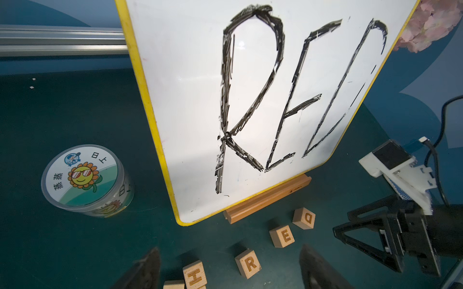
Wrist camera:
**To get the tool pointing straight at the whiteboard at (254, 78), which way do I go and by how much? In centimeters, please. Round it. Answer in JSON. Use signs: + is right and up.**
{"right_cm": 3, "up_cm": 8}

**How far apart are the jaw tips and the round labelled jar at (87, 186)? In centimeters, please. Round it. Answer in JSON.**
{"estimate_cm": 21}

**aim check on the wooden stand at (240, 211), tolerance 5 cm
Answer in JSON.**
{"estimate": false}

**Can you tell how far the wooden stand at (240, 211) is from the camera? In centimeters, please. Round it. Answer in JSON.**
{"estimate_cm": 27}

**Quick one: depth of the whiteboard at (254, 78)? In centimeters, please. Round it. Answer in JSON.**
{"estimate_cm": 16}

